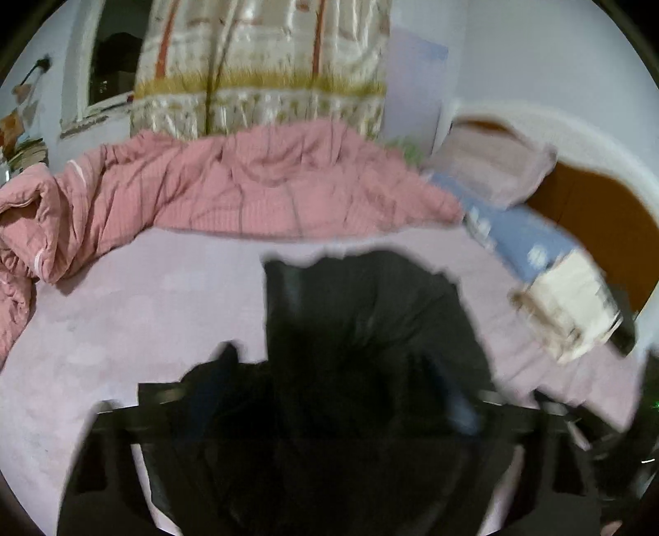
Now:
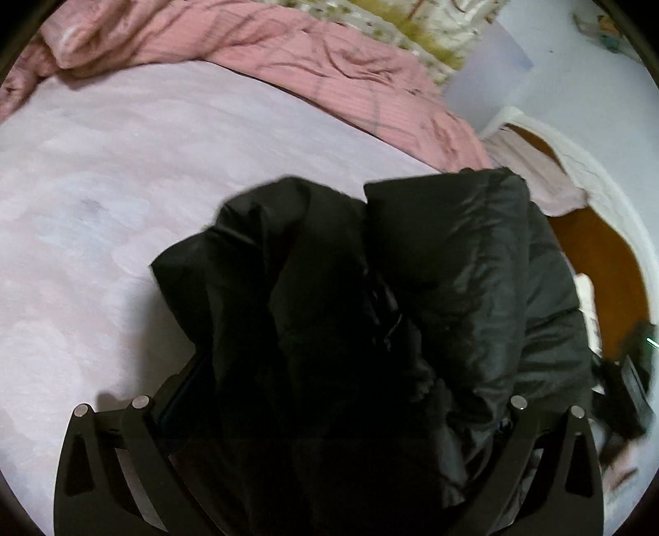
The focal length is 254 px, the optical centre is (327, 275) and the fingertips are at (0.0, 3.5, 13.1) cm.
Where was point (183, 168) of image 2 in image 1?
[157, 369]
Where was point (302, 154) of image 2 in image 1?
[236, 313]
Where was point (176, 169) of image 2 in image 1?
[153, 371]
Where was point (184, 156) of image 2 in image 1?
[155, 357]
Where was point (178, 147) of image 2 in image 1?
[150, 349]
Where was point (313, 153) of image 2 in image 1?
[243, 304]
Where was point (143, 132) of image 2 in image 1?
[126, 339]
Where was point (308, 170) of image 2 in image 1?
[239, 329]
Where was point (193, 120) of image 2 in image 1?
[154, 314]
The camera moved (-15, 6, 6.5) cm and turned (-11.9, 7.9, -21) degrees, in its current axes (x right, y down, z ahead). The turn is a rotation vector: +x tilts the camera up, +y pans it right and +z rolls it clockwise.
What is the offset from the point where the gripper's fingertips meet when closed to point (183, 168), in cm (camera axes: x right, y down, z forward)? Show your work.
In image 1: (157, 369)
Lens distortion: too large to triangulate
Estimated depth ≈ 16.3 cm
Right of the camera ≈ -11.4 cm
Down from the camera ≈ -8.5 cm
From the fingertips = (right, down, depth) − fingertips = (-11.4, -8.5, 16.3) − (0.0, 3.5, 13.1) = (-11.4, -12.0, 3.2) cm
Between the fingers? no
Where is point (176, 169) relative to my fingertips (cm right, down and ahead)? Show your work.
In image 1: (153, 371)
Lens distortion: too large to triangulate
Estimated depth ≈ 15.9 cm
Right of the camera ≈ -11.8 cm
Down from the camera ≈ -8.2 cm
From the fingertips = (right, down, depth) − fingertips = (-11.8, -8.2, 15.9) − (0.0, 3.5, 13.1) = (-11.8, -11.7, 2.8) cm
Between the fingers? no
